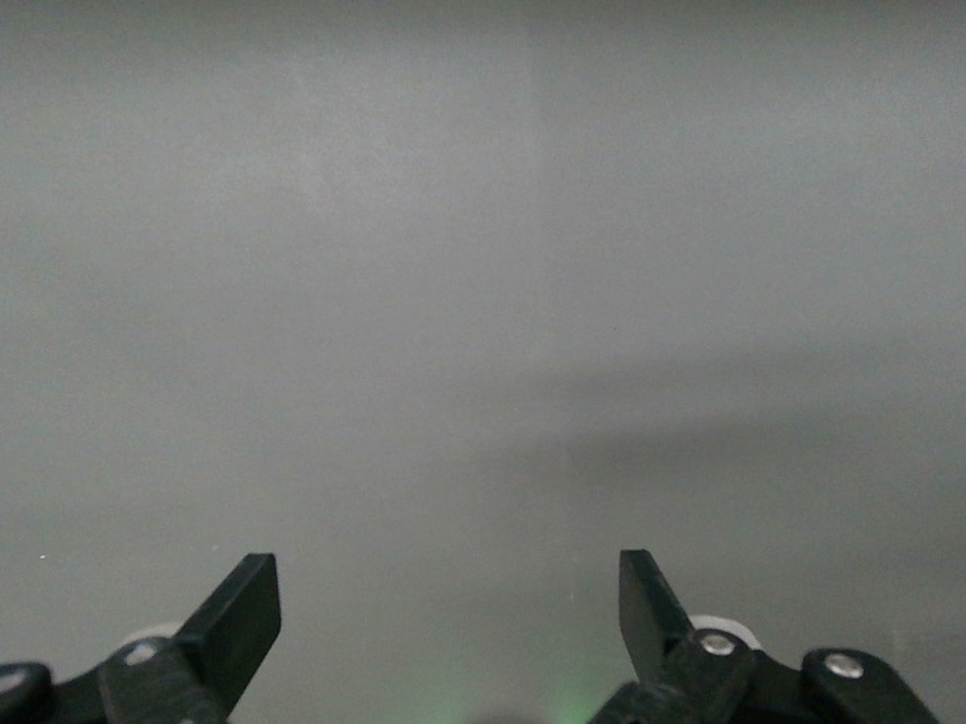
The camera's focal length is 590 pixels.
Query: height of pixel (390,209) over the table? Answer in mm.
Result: roughly 0mm
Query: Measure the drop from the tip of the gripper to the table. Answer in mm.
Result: roughly 421mm
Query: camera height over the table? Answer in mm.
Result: roughly 567mm
